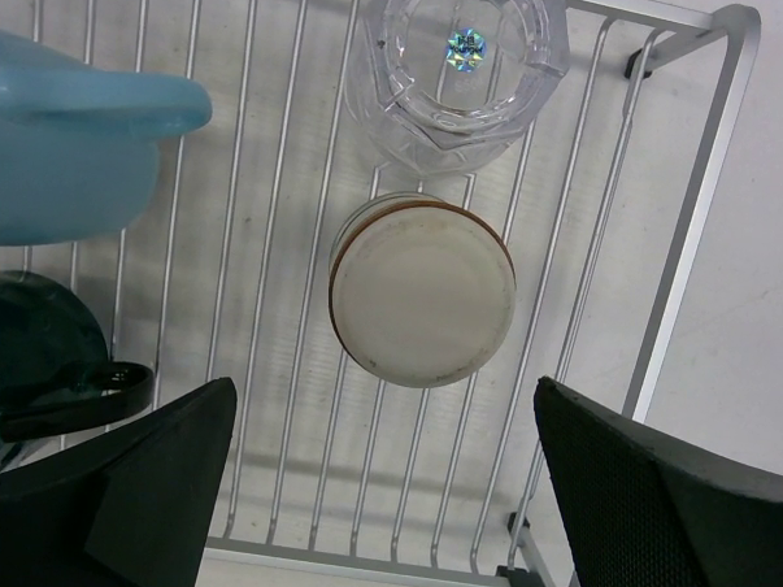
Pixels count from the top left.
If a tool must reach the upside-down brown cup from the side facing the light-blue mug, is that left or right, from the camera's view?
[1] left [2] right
1
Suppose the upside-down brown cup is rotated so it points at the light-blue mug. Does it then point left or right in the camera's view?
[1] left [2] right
1
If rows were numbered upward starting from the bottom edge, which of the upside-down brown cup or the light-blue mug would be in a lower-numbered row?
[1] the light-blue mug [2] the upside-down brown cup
2
